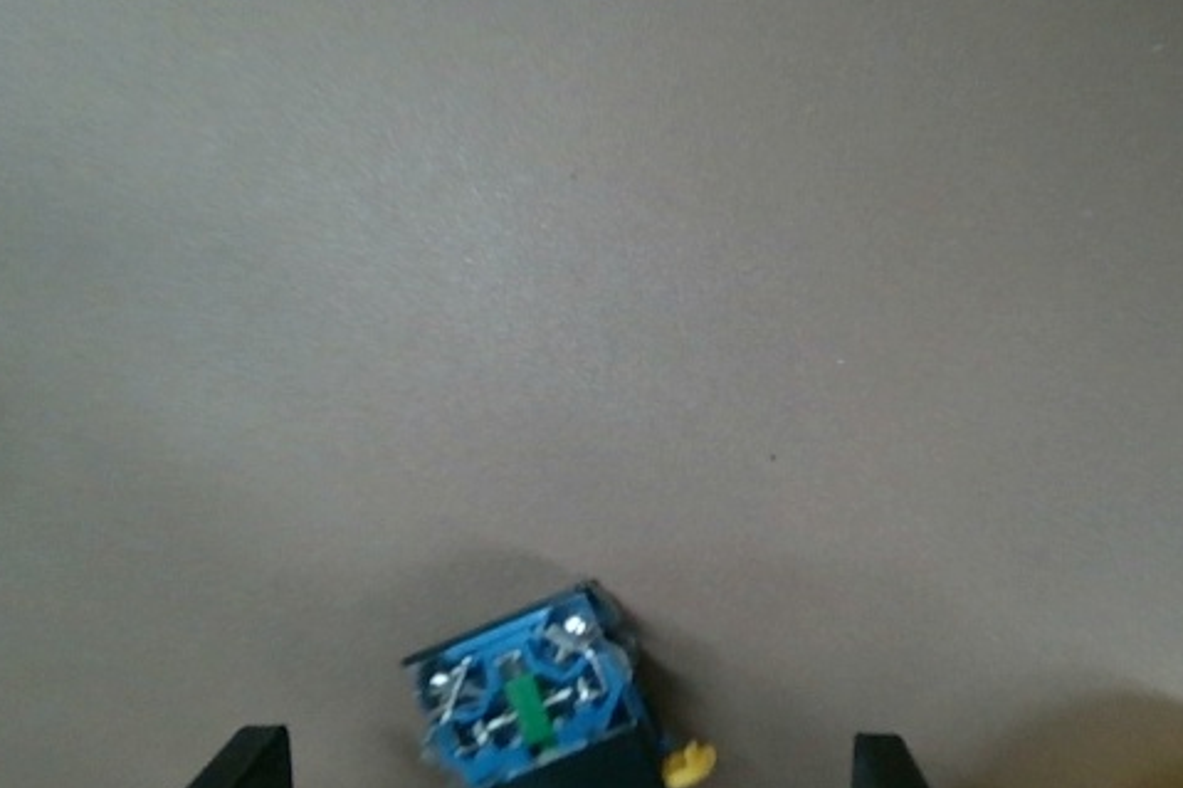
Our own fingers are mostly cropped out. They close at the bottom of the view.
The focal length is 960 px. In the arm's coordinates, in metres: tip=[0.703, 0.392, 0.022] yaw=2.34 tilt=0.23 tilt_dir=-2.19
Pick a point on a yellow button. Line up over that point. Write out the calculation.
Yellow button: at (551, 759)
Spot straight below the gripper: (580, 754)
Offset right in the picture ~ -0.004 m
Offset up in the picture ~ 0.002 m
Picture right, in the arm's axes = (cos(yaw), sin(yaw)) = (cos(2.34), sin(2.34)) = (-0.696, 0.718)
Picture up, in the arm's axes = (-sin(yaw), cos(yaw)) = (-0.718, -0.696)
Move = offset right * picture right + offset up * picture up = -0.004 * (-0.696, 0.718) + 0.002 * (-0.718, -0.696) = (0.001, -0.004) m
Goal = tip + move = (0.703, 0.392) + (0.001, -0.004) = (0.704, 0.388) m
Length of the move = sqrt(0.001**2 + (-0.004)**2) = 0.004 m
Already lined up (within 0.02 m)? 0.004 < 0.02, so yes
